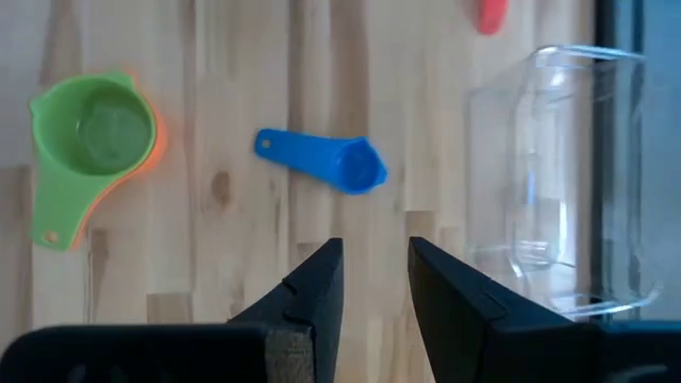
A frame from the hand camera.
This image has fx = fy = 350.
To reach the green measuring cup, the hand has to go left.
The forward offset of the green measuring cup from the gripper's fingertips along the approach axis is 20 centimetres.
The side offset from the fingertips to the green handle at [69, 189] works out to 22 centimetres left.
